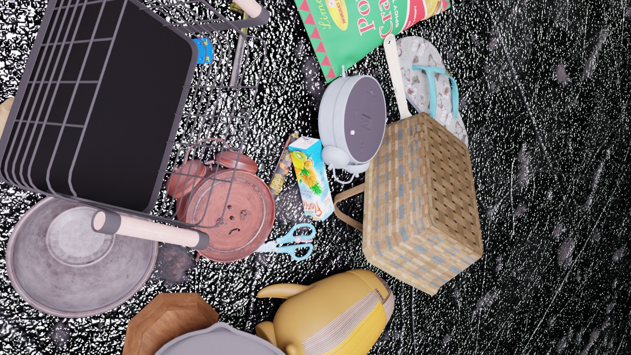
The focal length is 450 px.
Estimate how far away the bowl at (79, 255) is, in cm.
50.6
